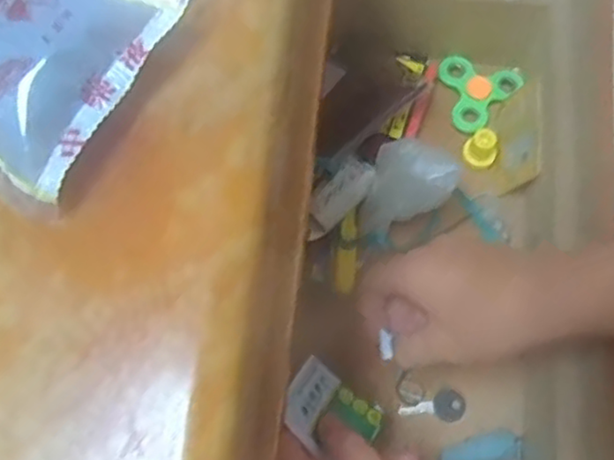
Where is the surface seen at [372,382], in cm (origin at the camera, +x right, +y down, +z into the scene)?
(4.7, 10.9, 48.1)

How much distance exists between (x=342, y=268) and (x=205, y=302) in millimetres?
297

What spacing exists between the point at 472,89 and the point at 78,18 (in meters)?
0.406

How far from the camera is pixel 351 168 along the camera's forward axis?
1.618 ft

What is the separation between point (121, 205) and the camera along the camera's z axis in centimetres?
21.3

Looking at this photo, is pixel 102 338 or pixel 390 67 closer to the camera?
pixel 102 338

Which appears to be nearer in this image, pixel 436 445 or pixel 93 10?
pixel 93 10

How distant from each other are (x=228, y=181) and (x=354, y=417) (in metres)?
0.224

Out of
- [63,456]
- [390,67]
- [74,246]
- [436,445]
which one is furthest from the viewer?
[390,67]

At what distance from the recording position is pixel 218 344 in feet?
0.657

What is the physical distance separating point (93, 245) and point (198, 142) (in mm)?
46

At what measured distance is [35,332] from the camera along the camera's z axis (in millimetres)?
201

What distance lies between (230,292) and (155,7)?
0.095 metres

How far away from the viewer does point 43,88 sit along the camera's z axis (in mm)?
204

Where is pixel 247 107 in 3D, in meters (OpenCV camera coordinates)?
(-0.020, -0.040, 0.223)

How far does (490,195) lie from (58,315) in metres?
0.389

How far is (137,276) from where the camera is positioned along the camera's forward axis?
20.6 centimetres

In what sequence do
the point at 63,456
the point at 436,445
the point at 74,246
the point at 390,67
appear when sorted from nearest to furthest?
the point at 63,456 < the point at 74,246 < the point at 436,445 < the point at 390,67

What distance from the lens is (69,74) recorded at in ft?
0.677

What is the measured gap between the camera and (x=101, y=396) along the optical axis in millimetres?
195

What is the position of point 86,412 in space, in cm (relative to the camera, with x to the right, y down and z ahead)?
(-6.2, 5.2, 19.3)

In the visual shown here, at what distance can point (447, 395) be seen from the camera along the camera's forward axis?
48.3cm

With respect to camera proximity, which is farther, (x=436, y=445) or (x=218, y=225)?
(x=436, y=445)
